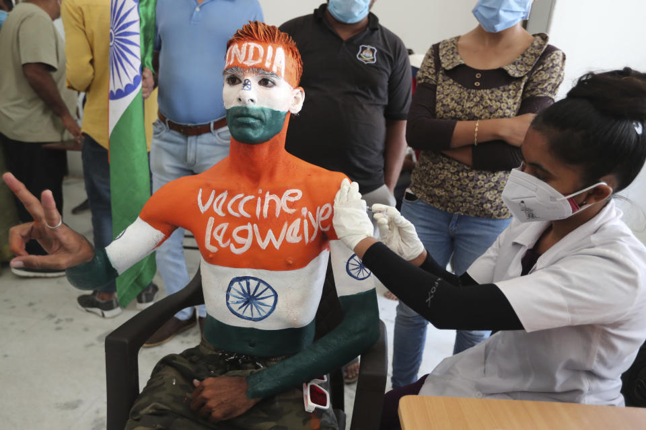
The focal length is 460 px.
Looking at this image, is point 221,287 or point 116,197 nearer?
point 221,287

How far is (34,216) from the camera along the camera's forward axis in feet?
3.21

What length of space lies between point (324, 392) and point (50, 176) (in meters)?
2.44

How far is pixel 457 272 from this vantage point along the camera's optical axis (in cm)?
161

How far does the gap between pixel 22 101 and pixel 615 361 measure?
2.93m

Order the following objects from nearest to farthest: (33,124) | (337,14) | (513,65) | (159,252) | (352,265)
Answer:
(352,265) → (513,65) → (337,14) → (159,252) → (33,124)

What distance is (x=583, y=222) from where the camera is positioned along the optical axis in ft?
3.30

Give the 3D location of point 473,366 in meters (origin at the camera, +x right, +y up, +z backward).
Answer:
(0.36, -0.36, -1.11)

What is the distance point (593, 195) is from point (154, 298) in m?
2.26

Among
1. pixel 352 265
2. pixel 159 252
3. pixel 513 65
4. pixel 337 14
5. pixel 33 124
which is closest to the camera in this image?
pixel 352 265

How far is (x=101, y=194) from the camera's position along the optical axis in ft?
7.49

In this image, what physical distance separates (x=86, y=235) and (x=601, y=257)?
11.2ft

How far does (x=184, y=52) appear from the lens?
69.1 inches

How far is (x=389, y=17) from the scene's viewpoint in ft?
11.9

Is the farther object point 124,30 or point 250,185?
point 124,30

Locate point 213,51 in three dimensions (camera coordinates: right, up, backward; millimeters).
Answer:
(-414, 620, -1757)

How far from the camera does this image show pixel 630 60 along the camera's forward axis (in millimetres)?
2449

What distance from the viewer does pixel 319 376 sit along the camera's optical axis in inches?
42.1

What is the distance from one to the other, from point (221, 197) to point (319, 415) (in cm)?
55

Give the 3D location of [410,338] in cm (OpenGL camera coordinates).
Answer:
(31, -44, -164)

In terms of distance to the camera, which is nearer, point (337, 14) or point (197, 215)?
point (197, 215)

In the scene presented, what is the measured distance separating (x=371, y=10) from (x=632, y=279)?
321 centimetres

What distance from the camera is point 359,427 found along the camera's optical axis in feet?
3.33
